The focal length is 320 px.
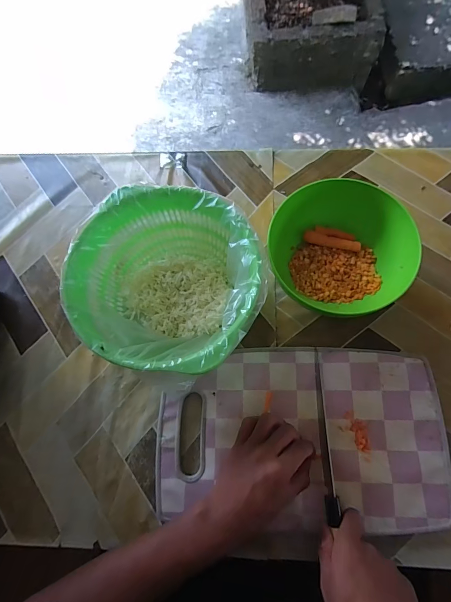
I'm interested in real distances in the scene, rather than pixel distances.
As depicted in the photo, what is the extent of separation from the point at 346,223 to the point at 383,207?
0.172 ft

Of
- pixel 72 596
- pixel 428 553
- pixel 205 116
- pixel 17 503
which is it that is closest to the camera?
pixel 72 596

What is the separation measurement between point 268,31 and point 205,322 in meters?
1.856

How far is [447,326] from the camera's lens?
43.3 cm

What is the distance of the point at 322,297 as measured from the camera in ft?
1.478

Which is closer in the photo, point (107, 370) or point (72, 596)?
point (72, 596)

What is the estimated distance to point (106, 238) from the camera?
413 mm

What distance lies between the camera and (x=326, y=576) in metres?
0.306

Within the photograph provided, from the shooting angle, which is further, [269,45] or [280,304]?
[269,45]

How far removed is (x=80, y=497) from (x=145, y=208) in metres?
0.372

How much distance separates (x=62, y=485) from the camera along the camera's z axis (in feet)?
1.342

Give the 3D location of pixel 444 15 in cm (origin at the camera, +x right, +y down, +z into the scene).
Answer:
(122.4, -159.1, 176.2)

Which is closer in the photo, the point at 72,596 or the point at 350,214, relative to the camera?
the point at 72,596

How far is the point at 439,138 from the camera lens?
1.677m

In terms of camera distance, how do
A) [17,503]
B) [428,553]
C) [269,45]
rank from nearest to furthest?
1. [428,553]
2. [17,503]
3. [269,45]

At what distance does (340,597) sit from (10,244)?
633 mm

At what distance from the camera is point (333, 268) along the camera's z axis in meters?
0.457

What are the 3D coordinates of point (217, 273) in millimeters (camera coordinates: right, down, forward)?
(-11, -39, 460)

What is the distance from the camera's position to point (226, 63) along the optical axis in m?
1.917

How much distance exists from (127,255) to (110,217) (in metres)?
0.068

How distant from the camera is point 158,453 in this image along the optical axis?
40.5 cm

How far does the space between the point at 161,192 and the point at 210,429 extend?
307 millimetres

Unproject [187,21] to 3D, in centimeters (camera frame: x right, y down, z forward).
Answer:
(-23.6, -178.4, 208.7)
